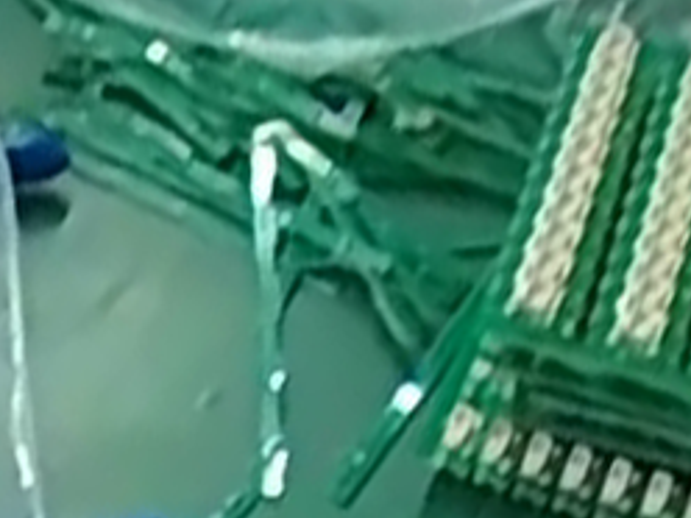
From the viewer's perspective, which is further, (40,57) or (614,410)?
(40,57)

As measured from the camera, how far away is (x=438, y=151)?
441 millimetres

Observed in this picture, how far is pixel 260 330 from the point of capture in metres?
0.404

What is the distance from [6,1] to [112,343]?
0.327 ft

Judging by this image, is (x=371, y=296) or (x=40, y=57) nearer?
(x=371, y=296)

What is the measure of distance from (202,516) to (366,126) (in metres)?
0.103

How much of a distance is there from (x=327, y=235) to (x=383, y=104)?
3.9cm

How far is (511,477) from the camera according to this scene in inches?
14.83

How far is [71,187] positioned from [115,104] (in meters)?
0.026

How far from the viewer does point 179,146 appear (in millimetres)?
439

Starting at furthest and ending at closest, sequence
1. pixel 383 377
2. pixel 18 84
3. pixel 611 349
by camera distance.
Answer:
pixel 18 84 > pixel 383 377 > pixel 611 349

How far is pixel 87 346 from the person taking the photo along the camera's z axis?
16.16 inches

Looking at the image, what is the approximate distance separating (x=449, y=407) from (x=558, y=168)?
0.048m

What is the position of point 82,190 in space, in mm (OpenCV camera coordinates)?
(-55, -14, 431)

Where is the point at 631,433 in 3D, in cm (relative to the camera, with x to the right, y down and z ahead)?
(5.0, 3.1, 36.6)

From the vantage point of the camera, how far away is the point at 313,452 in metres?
0.386

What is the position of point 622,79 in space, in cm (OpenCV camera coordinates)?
(5.2, -3.4, 38.8)

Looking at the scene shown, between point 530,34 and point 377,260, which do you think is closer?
point 377,260

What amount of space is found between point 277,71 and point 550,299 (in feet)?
0.348

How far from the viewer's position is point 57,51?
0.458 m

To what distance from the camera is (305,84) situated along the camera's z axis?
0.436 metres

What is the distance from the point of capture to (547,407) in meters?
0.368

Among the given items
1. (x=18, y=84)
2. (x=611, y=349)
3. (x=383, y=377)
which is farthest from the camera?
(x=18, y=84)
